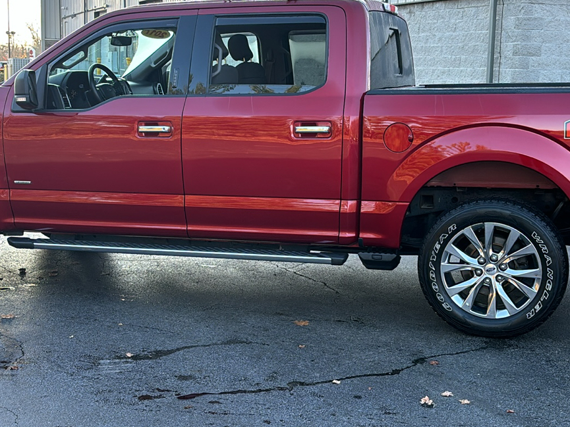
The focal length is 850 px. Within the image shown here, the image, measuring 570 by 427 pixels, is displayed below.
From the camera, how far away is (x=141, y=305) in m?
5.85

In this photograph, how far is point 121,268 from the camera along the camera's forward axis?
6.99 m

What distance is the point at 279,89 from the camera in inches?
215

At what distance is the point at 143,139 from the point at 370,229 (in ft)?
5.25

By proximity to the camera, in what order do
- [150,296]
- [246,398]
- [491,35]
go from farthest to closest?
1. [491,35]
2. [150,296]
3. [246,398]

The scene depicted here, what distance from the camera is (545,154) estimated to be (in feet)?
16.1

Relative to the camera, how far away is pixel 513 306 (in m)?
5.11

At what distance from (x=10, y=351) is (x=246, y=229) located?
165 centimetres

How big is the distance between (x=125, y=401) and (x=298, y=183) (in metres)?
1.84

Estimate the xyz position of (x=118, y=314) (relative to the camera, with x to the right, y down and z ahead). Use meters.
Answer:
(-1.10, 0.67, 5.62)

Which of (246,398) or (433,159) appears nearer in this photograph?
(246,398)

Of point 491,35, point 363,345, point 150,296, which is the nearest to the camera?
point 363,345

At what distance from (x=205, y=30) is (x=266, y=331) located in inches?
80.4

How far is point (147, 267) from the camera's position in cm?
704

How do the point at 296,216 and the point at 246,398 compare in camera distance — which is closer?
the point at 246,398

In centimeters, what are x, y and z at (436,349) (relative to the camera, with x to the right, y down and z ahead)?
(89, 80, 500)

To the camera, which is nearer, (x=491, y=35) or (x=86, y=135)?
(x=86, y=135)

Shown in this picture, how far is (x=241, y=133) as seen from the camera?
5.40 m

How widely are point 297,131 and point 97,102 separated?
5.50 ft

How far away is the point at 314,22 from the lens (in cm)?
551

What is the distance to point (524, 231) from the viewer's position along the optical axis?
5.06m

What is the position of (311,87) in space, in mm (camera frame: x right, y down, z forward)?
(167, -804, 5378)

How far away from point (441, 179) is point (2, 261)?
12.9 feet
